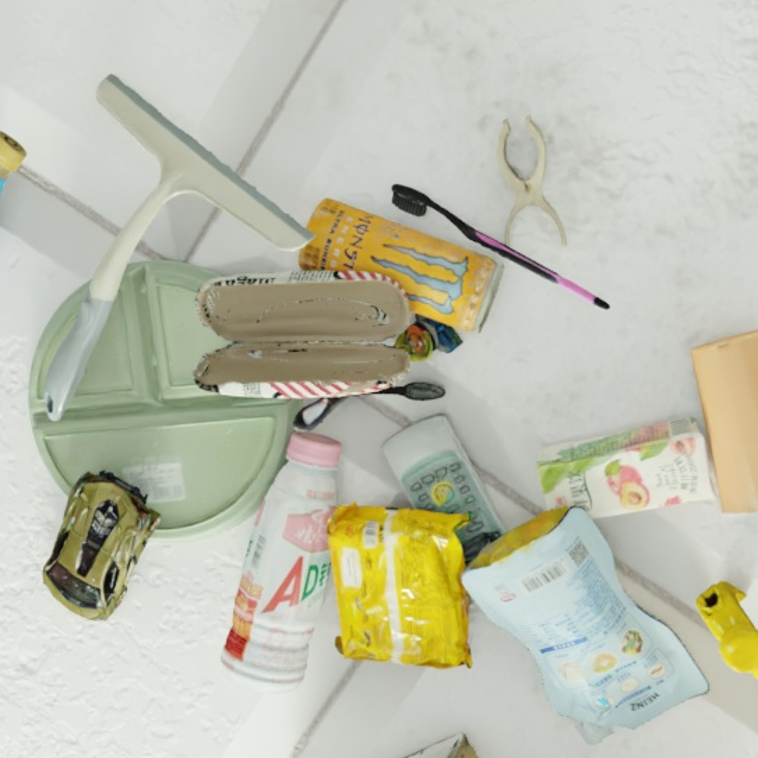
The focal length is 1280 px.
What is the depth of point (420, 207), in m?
0.932
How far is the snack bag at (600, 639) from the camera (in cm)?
95.5
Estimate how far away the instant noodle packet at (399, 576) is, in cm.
97.3
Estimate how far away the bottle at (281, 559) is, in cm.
99.1
